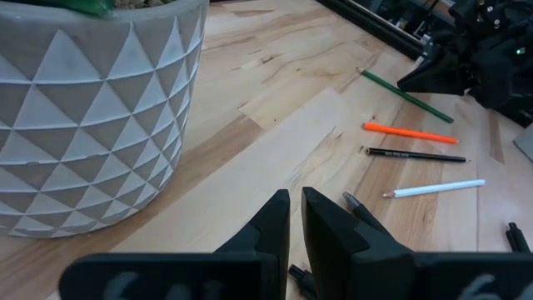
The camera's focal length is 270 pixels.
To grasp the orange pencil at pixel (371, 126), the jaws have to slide right.
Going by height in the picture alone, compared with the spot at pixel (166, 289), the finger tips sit higher.
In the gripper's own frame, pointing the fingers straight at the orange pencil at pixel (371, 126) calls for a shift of 112 millimeters right and 26 millimeters down.
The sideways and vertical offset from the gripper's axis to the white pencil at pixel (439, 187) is 173 millimeters right and 79 millimeters down.
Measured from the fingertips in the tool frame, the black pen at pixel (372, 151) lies 101 millimeters right, 43 millimeters down and 178 millimeters forward.
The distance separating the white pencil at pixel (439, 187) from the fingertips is 251 millimeters.
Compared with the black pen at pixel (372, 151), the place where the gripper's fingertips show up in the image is lower.
